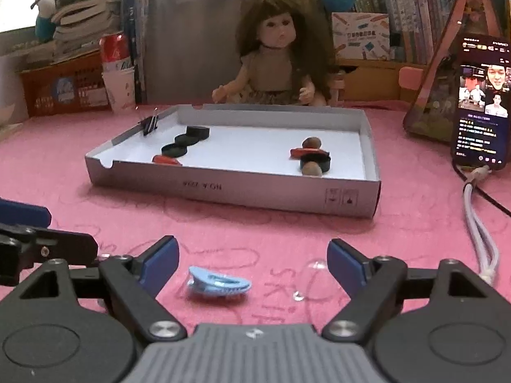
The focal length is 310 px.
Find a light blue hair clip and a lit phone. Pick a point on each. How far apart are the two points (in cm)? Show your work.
Light blue hair clip: pixel (216, 285), depth ≈ 17.3 cm
Lit phone: pixel (483, 103), depth ≈ 29.6 cm
Offset in the image plane ≈ 33.9 cm
Depth offset = 29.6 − 17.3 = 12.3 cm
Total distance = √(offset in the image plane² + depth offset²) = √(33.9² + 12.3²) = 36.1 cm
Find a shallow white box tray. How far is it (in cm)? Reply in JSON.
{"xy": [234, 190], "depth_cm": 26.5}
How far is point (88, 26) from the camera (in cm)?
60.0
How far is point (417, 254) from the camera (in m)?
0.199
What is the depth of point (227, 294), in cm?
18.0
